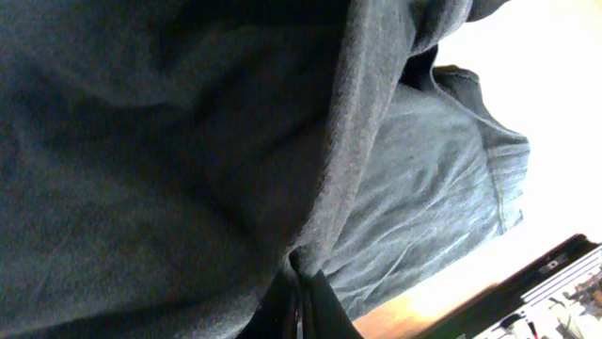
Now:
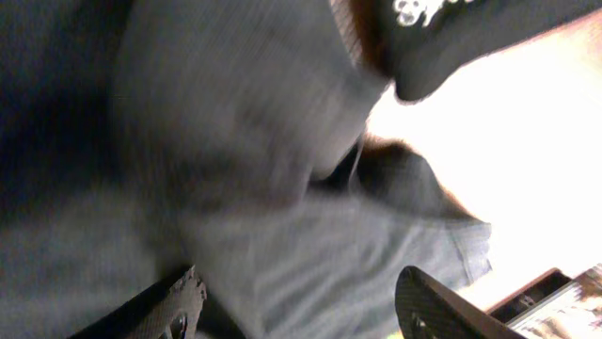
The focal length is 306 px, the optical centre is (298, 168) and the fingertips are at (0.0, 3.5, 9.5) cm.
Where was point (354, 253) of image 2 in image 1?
[409, 176]
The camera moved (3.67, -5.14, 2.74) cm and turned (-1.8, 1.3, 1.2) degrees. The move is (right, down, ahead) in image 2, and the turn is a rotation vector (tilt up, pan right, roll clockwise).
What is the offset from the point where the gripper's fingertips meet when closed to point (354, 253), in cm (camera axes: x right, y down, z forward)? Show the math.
Match in image 1: (409, 176)
Lens distortion: small
With the camera's turn undone = (409, 176) rotated by (1.8, -1.3, -1.2) degrees = (401, 164)
Parallax in y = 164 - 253 = -89 px
Pixels from centre = 164 - 168 = -4 px
Depth = (focal length * move down - pixels from centre * move ahead) / parallax = (306 * (-5.14) - (-4) * 2.74) / (-89) = (-1572.84 - (-10.96)) / (-89) = -1561.88 / (-89) = 17.5 cm
Right of the camera = (x - centre x) * depth / focal length = (354 - 298) * 17.5 / 306 = 3.2 cm
Down from the camera = (y - centre y) * depth / focal length = (253 - 168) * 17.5 / 306 = 4.9 cm
Offset = (right, down, depth) - fingertips = (3.2, 4.9, 17.5) - (0.0, 3.5, 9.5) = (3.2, 1.4, 8.0) cm
Would the fingertips close on that exact spot? no
